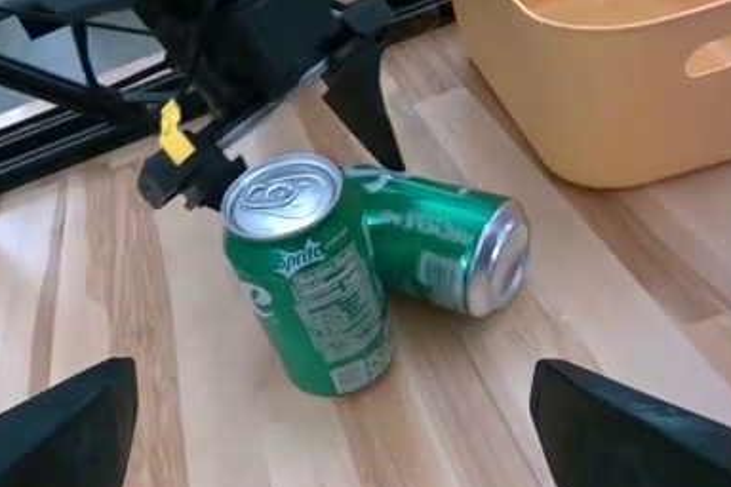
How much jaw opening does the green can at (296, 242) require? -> approx. 0.058 m
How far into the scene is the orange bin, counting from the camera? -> approx. 0.290 m
